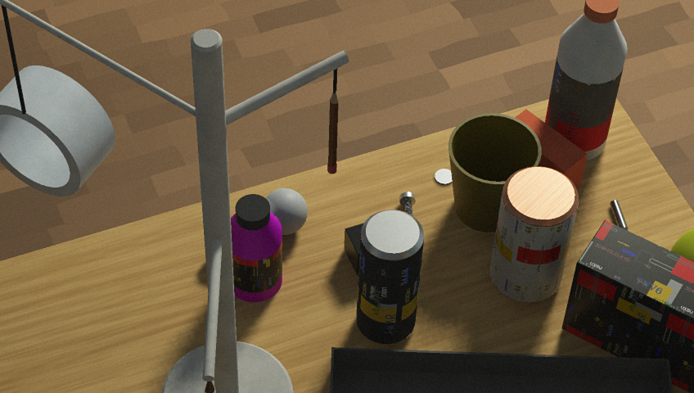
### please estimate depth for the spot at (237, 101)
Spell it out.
two hundred sixty-one centimetres

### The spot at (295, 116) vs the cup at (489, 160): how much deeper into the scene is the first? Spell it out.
one hundred five centimetres

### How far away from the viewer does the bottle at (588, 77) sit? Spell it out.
one hundred fifty centimetres

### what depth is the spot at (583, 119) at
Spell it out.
one hundred fifty-four centimetres

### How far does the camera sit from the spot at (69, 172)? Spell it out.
one hundred thirty-one centimetres

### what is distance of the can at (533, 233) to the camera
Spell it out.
one hundred forty centimetres

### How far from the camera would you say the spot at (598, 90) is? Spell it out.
one hundred fifty-one centimetres

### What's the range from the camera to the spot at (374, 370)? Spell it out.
one hundred forty-three centimetres

